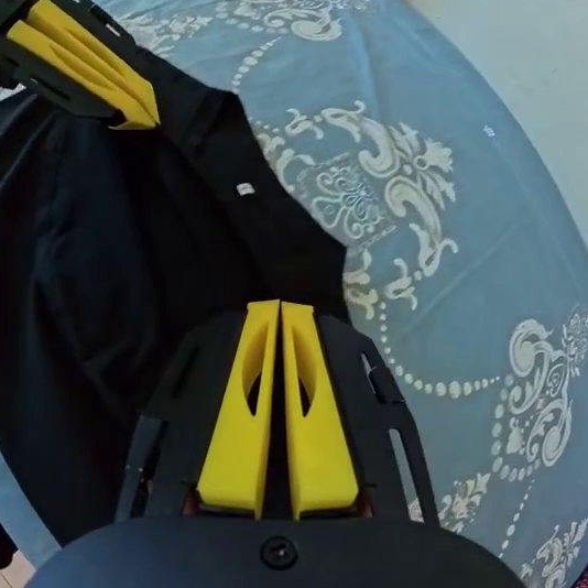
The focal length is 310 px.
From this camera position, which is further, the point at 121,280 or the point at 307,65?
the point at 307,65

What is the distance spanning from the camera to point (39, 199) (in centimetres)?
25.7

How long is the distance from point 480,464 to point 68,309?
511 millimetres

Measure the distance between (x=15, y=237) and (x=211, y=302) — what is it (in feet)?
0.759

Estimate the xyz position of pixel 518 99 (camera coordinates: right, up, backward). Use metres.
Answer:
(0.469, 0.410, -0.471)

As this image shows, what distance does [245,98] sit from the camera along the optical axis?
1.170ft

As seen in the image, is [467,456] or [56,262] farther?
[467,456]

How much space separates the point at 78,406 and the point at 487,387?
0.469 meters

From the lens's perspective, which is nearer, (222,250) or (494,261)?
(222,250)

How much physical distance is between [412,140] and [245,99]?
9.45 inches

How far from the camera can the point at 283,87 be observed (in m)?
0.374

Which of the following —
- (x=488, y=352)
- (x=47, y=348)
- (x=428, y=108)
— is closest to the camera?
(x=47, y=348)

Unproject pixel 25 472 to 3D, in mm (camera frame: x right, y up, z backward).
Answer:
(-260, -170, -195)

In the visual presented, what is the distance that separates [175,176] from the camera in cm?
30.4

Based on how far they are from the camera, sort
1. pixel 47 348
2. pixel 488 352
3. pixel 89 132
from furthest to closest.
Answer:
pixel 488 352 > pixel 89 132 > pixel 47 348

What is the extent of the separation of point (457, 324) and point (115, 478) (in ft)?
1.364

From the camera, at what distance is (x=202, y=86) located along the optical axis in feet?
1.092

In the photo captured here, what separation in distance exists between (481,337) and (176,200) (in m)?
0.403

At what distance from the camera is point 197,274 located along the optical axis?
0.942 ft

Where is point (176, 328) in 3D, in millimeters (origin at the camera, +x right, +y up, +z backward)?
(-109, -31, -272)

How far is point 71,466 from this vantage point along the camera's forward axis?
0.212m

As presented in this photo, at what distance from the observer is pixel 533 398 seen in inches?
14.41

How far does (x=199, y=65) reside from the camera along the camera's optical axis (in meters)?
0.355
